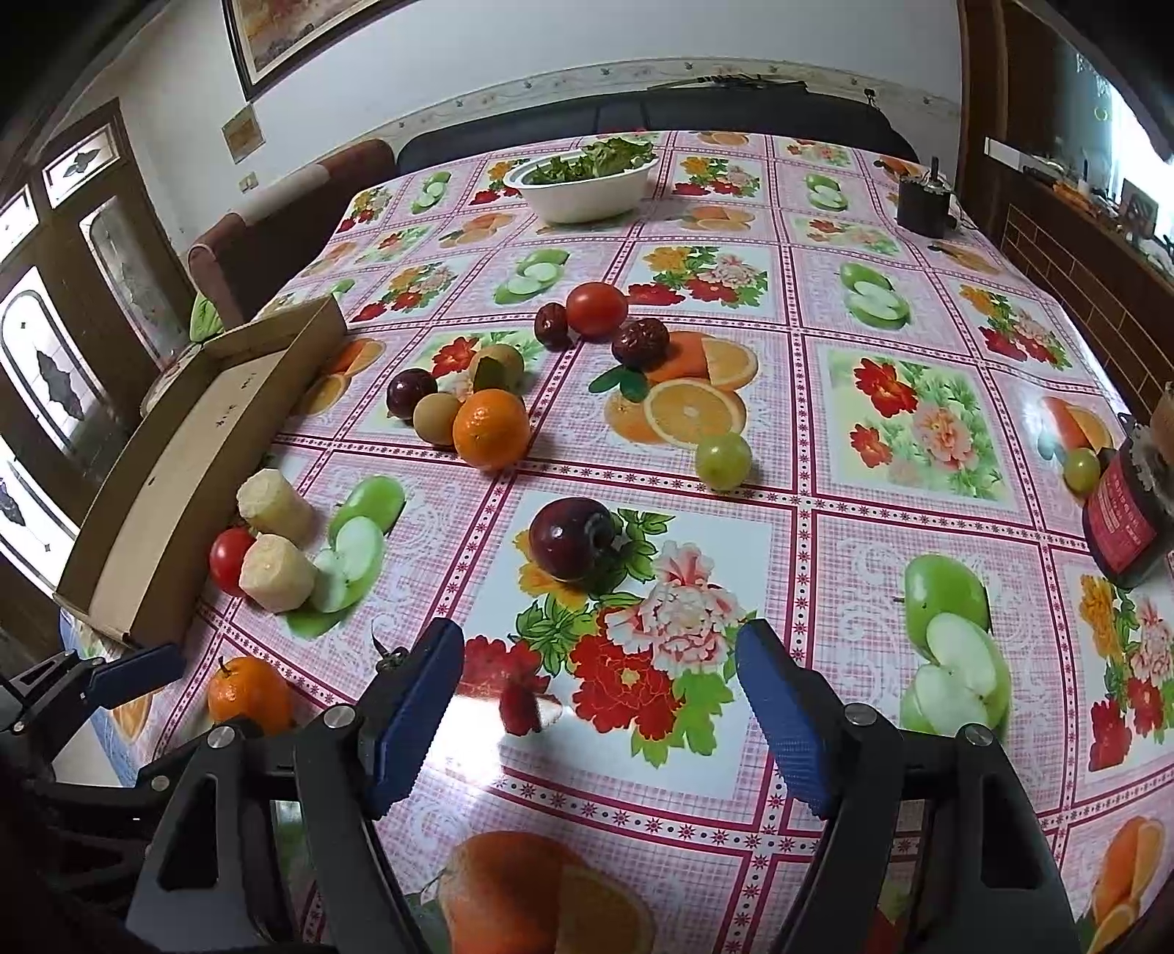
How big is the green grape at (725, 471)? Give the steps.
Actual span ≈ 2.2 cm
Edges: (716, 435), (731, 492)
Span in pixels = √((731 − 716)² + (492 − 435)²) = 59 px
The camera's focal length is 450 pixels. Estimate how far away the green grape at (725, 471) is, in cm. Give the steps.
Distance = focal length × actual span / span in pixels = 450 × 2.2 / 59 = 16.8 cm
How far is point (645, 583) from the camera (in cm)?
15.2
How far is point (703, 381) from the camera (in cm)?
21.0
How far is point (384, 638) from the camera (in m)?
0.151
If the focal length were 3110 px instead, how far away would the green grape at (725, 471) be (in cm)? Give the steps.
Distance = focal length × actual span / span in pixels = 3110 × 2.2 / 59 = 116.0 cm
